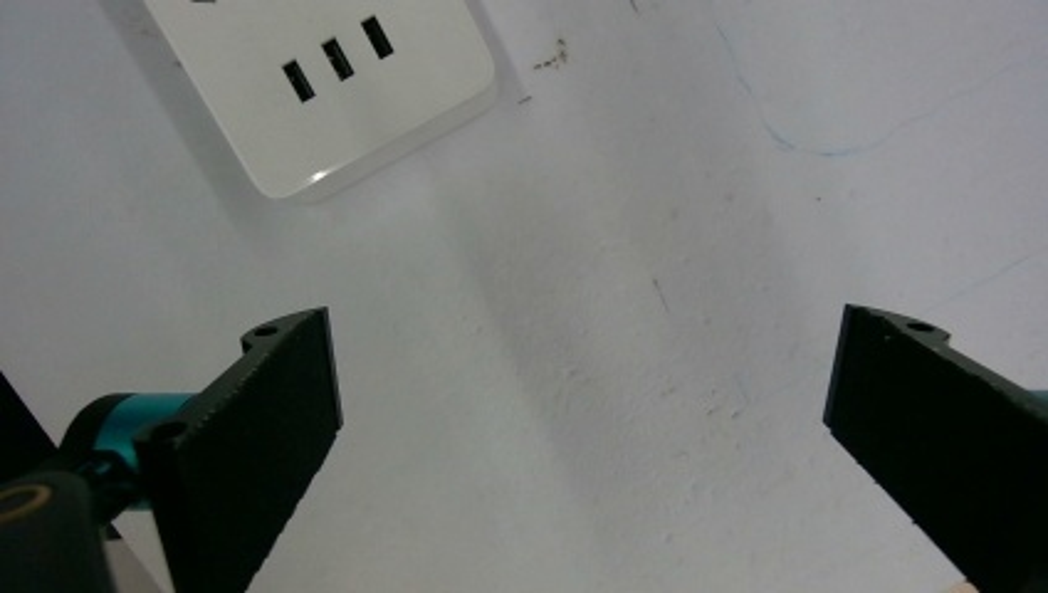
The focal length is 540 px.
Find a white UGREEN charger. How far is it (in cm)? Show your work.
Location: (337, 80)
Edge pixels: (203, 100), (493, 100)
Size in pixels = 493 - 203 = 290 px
Physical size ≈ 8.9 cm
Depth = focal length · physical size / size in pixels = 540 · 8.9 / 290 = 16.6 cm
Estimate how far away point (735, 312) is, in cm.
20.9
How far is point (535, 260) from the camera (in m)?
0.203
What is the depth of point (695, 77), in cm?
19.6
